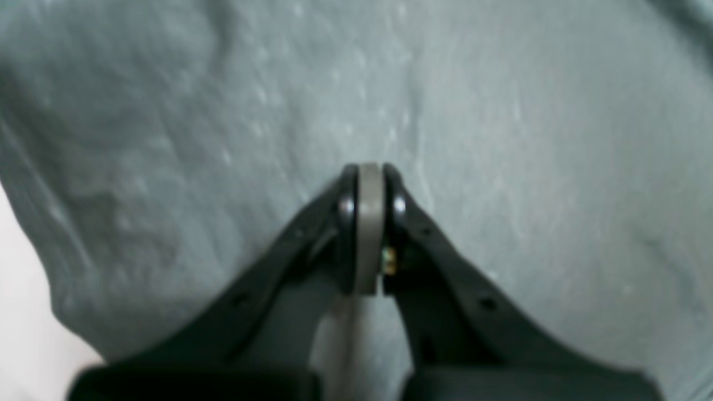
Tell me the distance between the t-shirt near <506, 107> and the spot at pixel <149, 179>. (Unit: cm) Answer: 17.6
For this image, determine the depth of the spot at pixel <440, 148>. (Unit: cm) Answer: 15.7
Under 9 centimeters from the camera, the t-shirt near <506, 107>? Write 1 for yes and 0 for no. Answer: 0
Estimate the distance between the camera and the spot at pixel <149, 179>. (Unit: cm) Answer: 14.4
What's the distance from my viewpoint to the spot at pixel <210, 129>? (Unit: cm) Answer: 14.7
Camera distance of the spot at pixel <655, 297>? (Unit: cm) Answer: 17.1
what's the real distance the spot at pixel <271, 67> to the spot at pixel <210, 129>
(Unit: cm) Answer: 4.1
